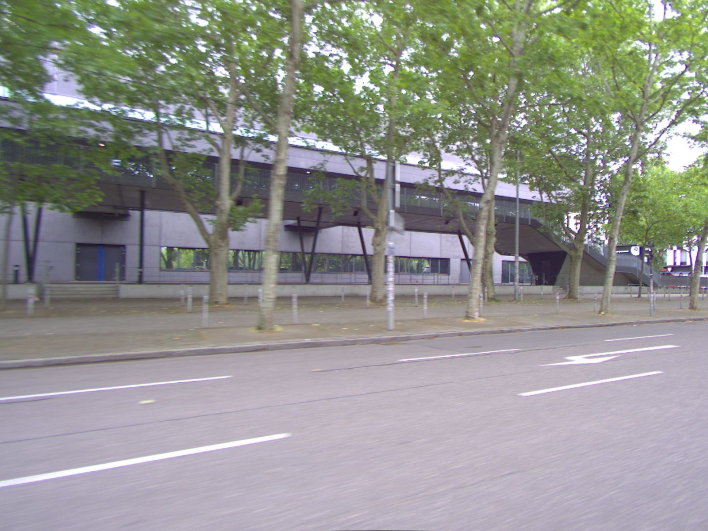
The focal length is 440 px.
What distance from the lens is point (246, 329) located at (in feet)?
37.3

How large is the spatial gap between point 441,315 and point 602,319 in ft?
19.8

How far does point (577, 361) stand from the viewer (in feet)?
24.2

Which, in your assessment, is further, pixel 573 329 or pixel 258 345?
pixel 573 329

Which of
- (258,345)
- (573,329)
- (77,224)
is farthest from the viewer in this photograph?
(77,224)

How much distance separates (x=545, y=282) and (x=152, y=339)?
106 feet

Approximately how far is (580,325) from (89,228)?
3230 centimetres

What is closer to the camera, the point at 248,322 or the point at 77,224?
the point at 248,322

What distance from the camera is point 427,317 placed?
14862 mm

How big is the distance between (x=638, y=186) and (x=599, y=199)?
4.02 metres

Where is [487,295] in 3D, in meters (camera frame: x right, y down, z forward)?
(7.56, 1.64, 24.11)

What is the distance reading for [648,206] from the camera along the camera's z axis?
29.2 m

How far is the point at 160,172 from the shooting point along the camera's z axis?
62.8ft

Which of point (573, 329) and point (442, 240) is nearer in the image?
point (573, 329)

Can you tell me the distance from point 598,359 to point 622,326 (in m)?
7.22

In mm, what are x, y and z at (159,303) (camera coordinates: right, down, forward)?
(-7881, 1482, 18374)

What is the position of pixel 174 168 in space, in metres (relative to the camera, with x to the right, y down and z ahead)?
(-7.96, -4.16, 20.11)

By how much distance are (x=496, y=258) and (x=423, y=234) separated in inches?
409

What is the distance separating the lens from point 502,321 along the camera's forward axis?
14111mm

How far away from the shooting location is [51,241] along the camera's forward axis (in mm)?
31382

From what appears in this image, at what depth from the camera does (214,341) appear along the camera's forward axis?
987 cm

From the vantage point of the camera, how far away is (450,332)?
39.9ft

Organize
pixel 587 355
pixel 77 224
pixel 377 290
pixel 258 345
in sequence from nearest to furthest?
pixel 587 355, pixel 258 345, pixel 377 290, pixel 77 224
